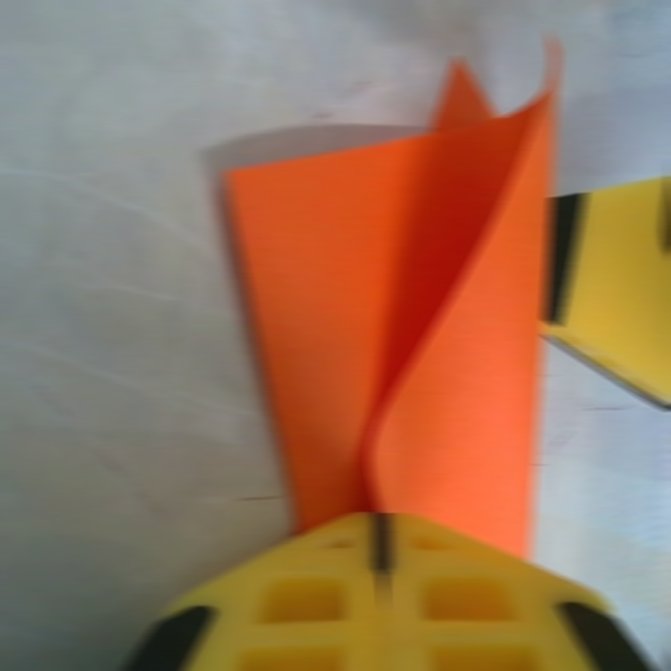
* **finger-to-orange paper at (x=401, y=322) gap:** 38mm.
